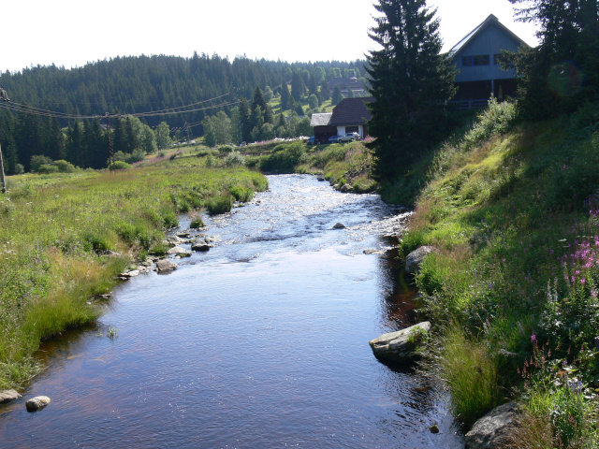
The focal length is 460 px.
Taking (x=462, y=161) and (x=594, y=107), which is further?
(x=462, y=161)

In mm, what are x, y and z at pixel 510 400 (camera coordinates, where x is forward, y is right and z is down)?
(6340, 2908, 2431)

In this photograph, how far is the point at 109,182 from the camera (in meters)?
37.0

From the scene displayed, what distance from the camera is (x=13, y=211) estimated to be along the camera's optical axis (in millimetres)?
18281

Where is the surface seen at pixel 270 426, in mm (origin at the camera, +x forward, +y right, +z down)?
(7059, -452, 3094)

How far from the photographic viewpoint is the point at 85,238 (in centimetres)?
1677

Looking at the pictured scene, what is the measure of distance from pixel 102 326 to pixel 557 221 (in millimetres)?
11354

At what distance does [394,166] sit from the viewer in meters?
32.8

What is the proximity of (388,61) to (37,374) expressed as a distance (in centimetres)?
2989

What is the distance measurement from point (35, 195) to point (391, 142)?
22.8 metres

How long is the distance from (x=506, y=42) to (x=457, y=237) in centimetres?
3521

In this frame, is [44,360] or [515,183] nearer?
[44,360]

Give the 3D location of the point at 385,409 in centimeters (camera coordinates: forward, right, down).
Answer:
(735, 137, 295)

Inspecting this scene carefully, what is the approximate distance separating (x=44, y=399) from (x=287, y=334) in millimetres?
4872

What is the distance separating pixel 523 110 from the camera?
2353cm

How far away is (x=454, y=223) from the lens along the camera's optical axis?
1605 centimetres

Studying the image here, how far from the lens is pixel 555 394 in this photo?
18.2ft

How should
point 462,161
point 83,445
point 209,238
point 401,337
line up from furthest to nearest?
point 462,161, point 209,238, point 401,337, point 83,445

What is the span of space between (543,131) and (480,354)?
17388mm

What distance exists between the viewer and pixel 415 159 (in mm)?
31766

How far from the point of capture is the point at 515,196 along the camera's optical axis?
15242 mm

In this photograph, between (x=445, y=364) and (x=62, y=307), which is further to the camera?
(x=62, y=307)

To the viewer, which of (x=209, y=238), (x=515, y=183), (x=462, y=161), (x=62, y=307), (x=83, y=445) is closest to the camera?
(x=83, y=445)
